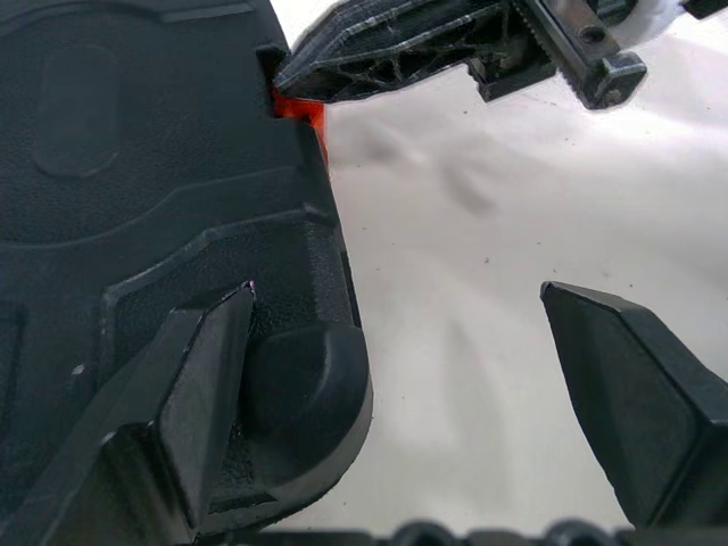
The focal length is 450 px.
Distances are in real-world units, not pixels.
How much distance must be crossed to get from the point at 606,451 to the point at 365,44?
0.394ft

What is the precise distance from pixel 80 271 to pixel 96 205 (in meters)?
0.021

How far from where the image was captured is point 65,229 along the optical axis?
118 millimetres

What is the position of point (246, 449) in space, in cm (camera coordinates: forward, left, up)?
(8.9, 2.4, -3.5)

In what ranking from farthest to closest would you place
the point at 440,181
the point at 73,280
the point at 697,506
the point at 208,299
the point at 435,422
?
1. the point at 440,181
2. the point at 435,422
3. the point at 73,280
4. the point at 208,299
5. the point at 697,506

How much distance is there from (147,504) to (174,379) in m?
0.017

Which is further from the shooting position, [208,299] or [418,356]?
[418,356]

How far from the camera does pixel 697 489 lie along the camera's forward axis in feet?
0.202

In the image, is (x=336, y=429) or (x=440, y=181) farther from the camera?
(x=440, y=181)

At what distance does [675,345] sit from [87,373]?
0.373 ft

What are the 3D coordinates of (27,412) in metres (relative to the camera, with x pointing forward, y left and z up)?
(0.093, 0.070, -0.029)

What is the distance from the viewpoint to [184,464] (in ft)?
0.215

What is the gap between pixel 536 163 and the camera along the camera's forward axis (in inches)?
7.90

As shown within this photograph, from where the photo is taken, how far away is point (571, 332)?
93mm

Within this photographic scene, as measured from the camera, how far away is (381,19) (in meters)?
0.130

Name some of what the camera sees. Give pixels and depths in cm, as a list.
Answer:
- black tool case (137, 171): 12.7 cm

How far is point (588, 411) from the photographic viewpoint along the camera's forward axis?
3.38 inches

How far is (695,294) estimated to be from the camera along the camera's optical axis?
0.172m
